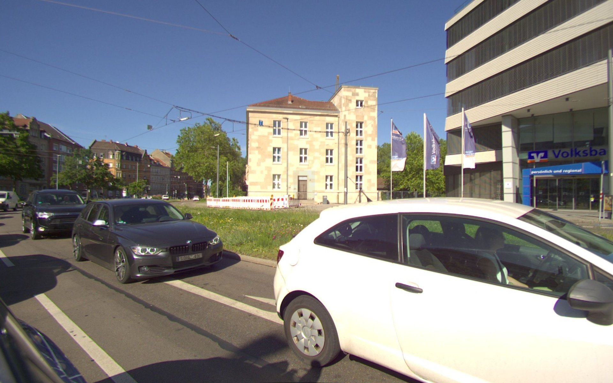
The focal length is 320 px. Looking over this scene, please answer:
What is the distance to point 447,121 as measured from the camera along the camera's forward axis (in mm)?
34839

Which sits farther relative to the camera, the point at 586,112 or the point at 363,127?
the point at 363,127

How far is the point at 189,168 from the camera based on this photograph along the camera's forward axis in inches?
2395

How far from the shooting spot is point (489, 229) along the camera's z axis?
245 centimetres

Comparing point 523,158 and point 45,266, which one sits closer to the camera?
point 45,266

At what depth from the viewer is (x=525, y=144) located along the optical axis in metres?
31.9

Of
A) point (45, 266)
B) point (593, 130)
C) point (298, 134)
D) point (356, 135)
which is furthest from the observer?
point (356, 135)

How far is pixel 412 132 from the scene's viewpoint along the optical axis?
2744 inches

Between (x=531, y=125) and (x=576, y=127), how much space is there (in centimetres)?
315

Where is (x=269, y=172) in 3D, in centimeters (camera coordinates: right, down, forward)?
(-419, -235, 4195)

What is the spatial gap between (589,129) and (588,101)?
317 cm

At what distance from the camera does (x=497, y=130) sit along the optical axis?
30982mm

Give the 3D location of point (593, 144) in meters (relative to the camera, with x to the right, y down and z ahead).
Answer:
(23.51, -3.60, 25.70)

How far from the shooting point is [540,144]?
28377mm

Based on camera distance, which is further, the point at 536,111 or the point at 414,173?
the point at 414,173

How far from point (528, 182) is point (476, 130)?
778 centimetres

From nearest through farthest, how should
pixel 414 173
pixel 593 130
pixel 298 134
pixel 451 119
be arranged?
pixel 593 130
pixel 451 119
pixel 298 134
pixel 414 173

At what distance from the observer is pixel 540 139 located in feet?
93.4

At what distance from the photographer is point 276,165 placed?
42040mm

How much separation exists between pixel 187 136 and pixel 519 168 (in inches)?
2247

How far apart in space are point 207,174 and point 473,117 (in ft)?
175

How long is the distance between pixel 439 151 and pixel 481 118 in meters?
10.7

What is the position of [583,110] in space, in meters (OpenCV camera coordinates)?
(23.50, -6.50, 26.62)
